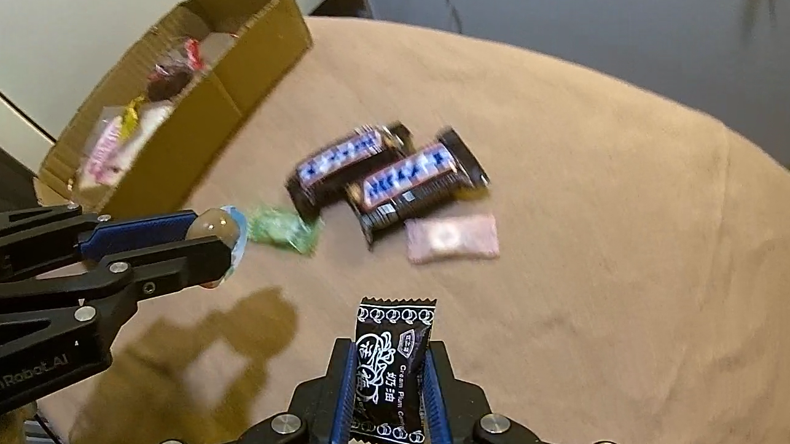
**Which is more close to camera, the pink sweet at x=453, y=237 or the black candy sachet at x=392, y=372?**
the black candy sachet

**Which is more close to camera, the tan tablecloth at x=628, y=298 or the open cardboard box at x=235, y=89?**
the tan tablecloth

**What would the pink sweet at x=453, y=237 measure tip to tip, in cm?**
Around 4.8 cm long.

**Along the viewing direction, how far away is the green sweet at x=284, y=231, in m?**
Approximately 0.218 m.

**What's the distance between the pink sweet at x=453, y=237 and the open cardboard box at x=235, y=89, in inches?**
Roughly 7.4 in.

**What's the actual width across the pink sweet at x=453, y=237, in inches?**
roughly 0.9 in

